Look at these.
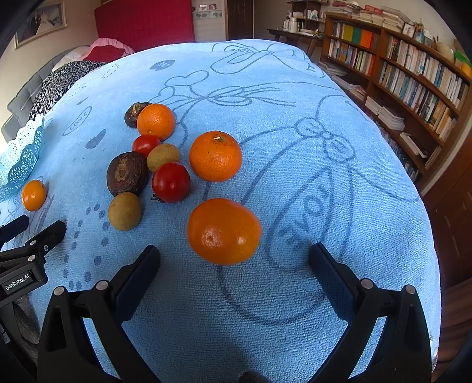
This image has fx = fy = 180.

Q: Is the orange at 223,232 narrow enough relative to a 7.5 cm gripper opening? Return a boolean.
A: true
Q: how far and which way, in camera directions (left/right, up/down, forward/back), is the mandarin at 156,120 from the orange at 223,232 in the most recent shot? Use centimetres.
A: left 7; up 9; forward 6
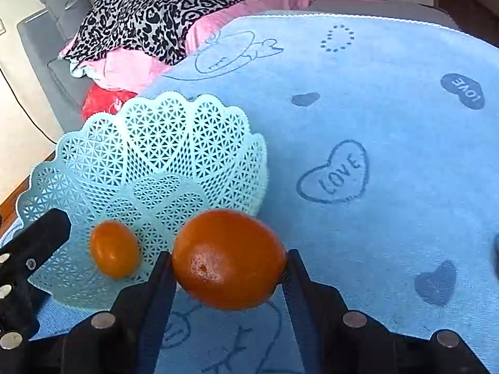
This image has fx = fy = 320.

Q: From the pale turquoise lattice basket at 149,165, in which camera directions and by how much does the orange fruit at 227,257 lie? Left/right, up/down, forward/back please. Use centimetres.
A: right 8; down 4; back 21
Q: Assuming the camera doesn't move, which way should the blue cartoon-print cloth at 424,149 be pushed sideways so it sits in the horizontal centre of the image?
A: left
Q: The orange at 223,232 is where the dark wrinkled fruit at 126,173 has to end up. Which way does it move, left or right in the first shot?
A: right
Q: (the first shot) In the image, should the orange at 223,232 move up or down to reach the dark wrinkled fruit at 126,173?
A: up
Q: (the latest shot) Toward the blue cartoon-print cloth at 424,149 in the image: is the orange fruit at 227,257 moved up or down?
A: up
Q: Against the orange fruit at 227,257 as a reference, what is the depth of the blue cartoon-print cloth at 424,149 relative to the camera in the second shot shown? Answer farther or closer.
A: farther
